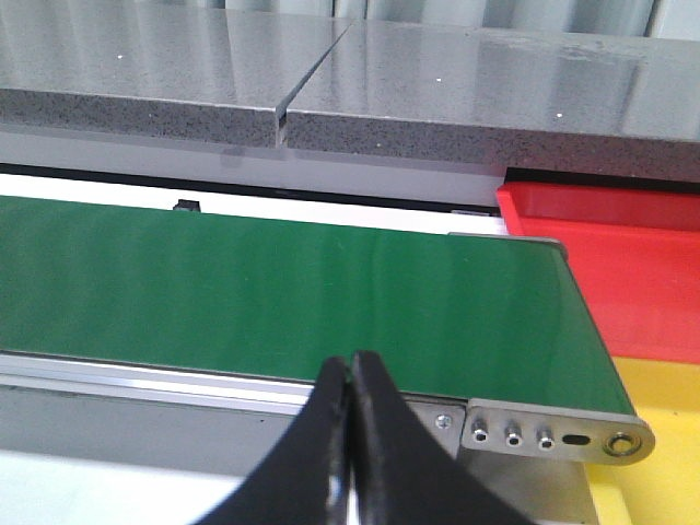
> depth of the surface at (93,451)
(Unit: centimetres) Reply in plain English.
The camera depth at the surface at (93,451) is 28.3 centimetres.
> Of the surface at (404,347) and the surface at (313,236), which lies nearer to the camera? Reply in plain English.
Between the surface at (404,347) and the surface at (313,236), the one that comes first in depth is the surface at (404,347).
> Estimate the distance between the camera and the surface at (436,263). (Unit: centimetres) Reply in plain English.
Measured from the camera, the surface at (436,263) is 33.6 centimetres away.
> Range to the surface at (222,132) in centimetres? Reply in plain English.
Relative to the camera, the surface at (222,132) sits at a depth of 52.2 centimetres.
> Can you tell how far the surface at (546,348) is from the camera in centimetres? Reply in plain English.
Along the camera's viewing axis, the surface at (546,348) is 27.2 centimetres out.
